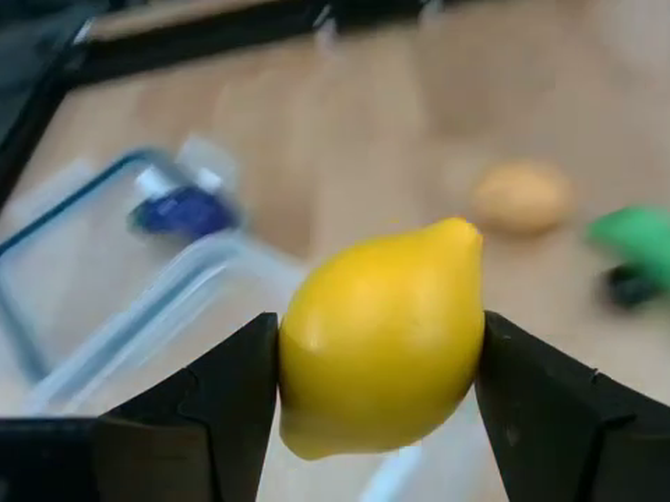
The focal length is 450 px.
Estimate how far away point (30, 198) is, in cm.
38.3
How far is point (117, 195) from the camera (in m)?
0.366
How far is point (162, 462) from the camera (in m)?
0.049
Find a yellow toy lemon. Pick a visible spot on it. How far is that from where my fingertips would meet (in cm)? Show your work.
Where the fingertips would meet: pixel (378, 335), depth ~ 11.0 cm
Yellow toy lemon: pixel (381, 340), depth ~ 8.3 cm
Forward = object depth - fingertip depth = 8.3 - 11.0 = -2.7 cm
Right of the fingertips ~ -0.2 cm
Down from the fingertips ~ -0.3 cm
Total distance = sqrt(forward**2 + right**2 + down**2) = sqrt((-2.7)**2 + (-0.2)**2 + (-0.3)**2) = 2.7 cm
